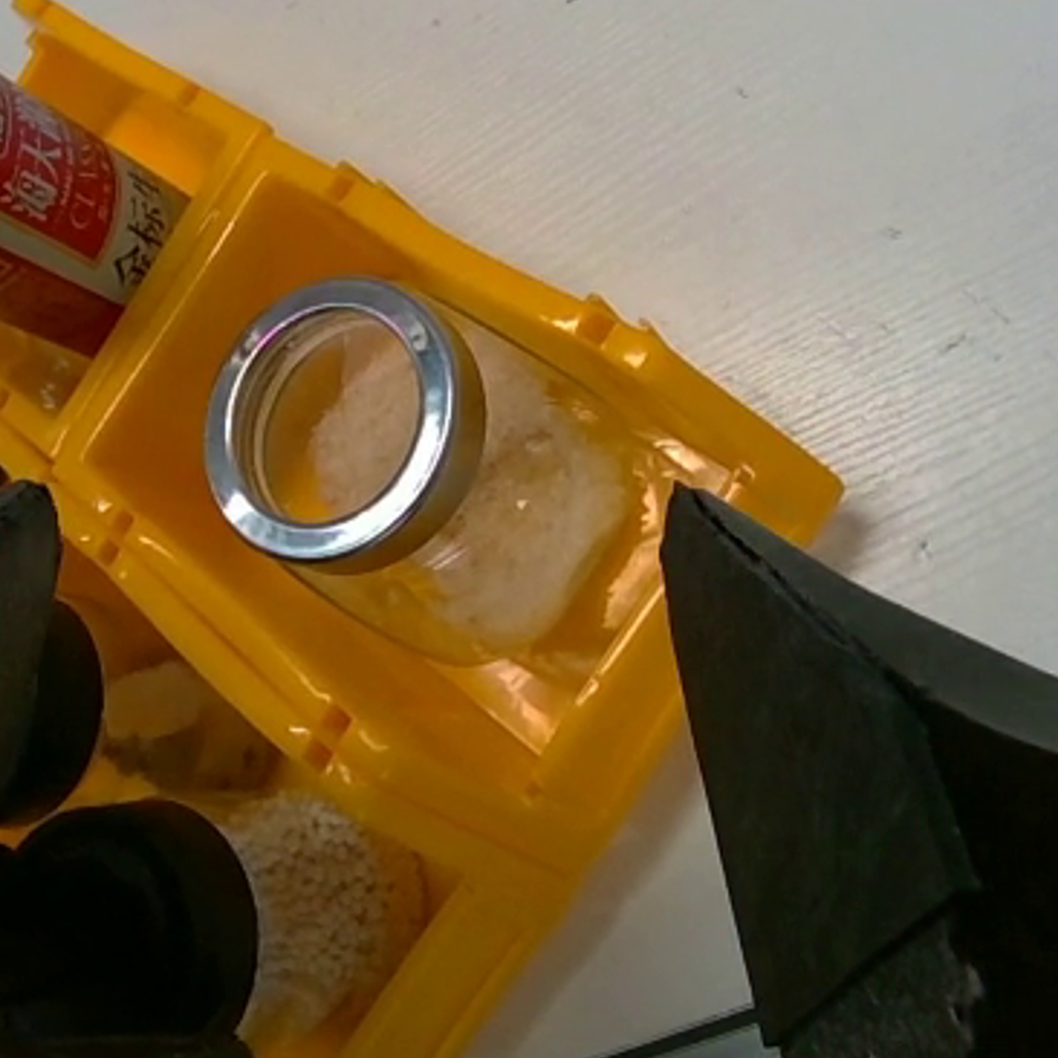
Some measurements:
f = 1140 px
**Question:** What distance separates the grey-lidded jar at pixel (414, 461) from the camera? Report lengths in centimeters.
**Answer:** The grey-lidded jar at pixel (414, 461) sits about 24.4 cm away.

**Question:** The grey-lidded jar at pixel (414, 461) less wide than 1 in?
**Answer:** Nope

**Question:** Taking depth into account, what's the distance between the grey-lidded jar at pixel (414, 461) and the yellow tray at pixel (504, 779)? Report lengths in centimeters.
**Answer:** I get 9.3 cm.

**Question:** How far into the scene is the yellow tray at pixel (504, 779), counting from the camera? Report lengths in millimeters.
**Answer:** The depth is 282 mm.

